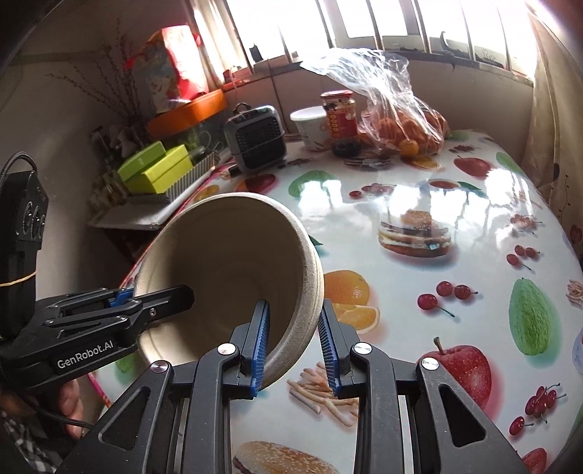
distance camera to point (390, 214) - 0.276 m
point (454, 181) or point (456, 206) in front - Point (456, 206)
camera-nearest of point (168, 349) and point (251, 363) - Point (251, 363)
